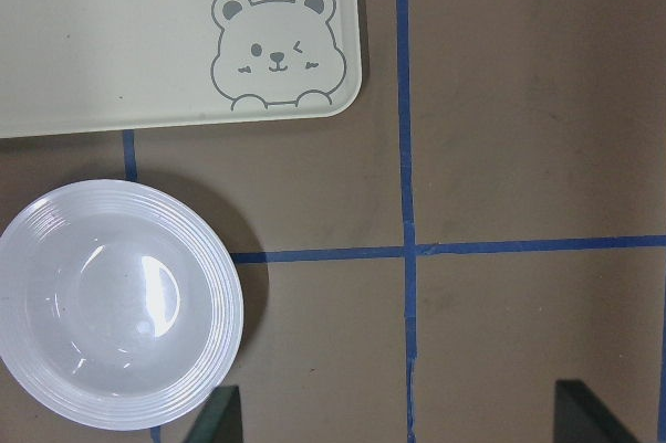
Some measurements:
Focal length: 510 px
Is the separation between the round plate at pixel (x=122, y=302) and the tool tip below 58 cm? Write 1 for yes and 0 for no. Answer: 1
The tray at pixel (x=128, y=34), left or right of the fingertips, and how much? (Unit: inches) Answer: 8.2 in left
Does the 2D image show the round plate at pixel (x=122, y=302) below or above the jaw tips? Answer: above
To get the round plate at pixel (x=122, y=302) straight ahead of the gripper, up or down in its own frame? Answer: down
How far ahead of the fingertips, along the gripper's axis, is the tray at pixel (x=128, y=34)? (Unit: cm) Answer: 29.9 cm
